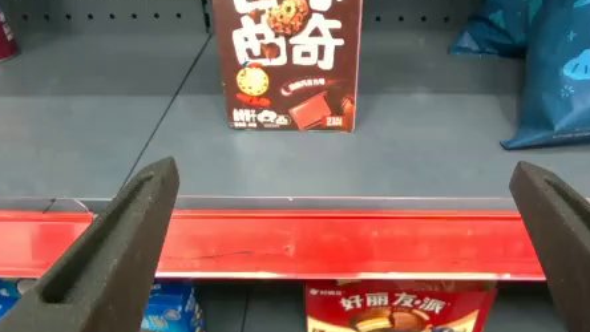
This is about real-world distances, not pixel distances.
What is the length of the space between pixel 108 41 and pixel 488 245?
1.357 feet

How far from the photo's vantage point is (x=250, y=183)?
261mm

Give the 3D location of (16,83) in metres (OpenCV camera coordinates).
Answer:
(-0.240, -0.071, 0.390)

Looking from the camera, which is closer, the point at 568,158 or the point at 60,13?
the point at 568,158

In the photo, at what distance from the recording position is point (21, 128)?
32.9 cm

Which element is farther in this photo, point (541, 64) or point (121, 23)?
point (121, 23)

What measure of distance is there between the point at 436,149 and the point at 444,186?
0.040 m

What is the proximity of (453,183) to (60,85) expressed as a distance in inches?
13.09

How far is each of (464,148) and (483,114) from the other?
0.171ft

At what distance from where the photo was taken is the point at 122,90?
37.3 cm

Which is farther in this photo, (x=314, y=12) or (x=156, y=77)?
(x=156, y=77)

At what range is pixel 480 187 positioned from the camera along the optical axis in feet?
0.802

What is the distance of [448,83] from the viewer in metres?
0.360

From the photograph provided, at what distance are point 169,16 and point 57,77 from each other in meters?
0.150

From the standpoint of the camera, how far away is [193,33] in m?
0.480

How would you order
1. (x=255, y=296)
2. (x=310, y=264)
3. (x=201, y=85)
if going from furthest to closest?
1. (x=255, y=296)
2. (x=201, y=85)
3. (x=310, y=264)

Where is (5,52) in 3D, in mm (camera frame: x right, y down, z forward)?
(-282, -111, 443)

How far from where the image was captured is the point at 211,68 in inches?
16.00

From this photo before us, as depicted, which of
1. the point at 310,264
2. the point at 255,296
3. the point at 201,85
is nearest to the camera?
the point at 310,264

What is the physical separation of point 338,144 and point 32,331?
9.25 inches

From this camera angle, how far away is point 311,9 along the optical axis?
0.844ft

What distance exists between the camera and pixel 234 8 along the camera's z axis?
0.264 m

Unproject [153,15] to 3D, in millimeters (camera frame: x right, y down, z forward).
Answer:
(-156, -166, 496)
